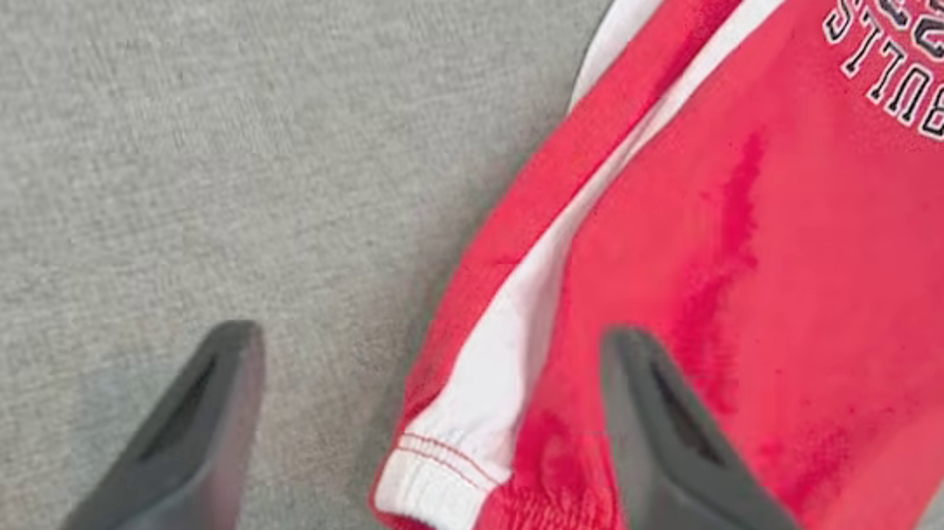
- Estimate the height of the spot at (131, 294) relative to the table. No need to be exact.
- 0 inches
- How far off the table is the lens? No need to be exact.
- 8 inches
